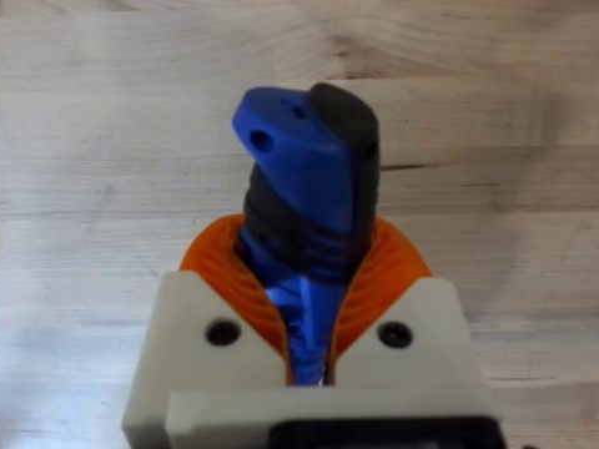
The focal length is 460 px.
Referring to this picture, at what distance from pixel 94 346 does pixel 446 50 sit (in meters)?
0.346

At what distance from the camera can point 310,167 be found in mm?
130

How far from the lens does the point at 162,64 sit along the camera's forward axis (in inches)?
12.25

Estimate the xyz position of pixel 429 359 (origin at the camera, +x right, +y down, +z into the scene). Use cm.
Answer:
(3.1, 3.2, 11.0)

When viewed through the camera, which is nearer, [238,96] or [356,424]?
[356,424]

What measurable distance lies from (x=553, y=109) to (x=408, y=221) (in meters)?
0.120

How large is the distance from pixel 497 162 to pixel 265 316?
250 mm

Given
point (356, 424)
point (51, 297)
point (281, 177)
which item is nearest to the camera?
point (356, 424)

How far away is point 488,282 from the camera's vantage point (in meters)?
0.342

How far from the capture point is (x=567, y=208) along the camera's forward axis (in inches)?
12.75

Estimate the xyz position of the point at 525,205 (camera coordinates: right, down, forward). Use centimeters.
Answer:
(16.1, -1.4, 32.5)

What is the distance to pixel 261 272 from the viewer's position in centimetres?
15.1

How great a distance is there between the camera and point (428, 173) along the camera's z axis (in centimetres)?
32.1

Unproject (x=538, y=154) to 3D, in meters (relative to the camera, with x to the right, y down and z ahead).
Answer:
(0.164, -0.049, 0.313)

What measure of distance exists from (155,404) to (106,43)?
0.285 metres

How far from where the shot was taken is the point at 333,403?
94 mm

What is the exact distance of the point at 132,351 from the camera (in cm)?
36.8

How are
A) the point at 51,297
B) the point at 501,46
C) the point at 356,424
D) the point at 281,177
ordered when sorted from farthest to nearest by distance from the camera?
the point at 51,297, the point at 501,46, the point at 281,177, the point at 356,424

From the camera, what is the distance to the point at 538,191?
0.322 m

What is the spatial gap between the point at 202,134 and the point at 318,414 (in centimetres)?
26.2

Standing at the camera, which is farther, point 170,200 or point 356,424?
point 170,200

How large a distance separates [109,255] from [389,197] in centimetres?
21.5

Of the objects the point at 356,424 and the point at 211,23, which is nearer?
the point at 356,424
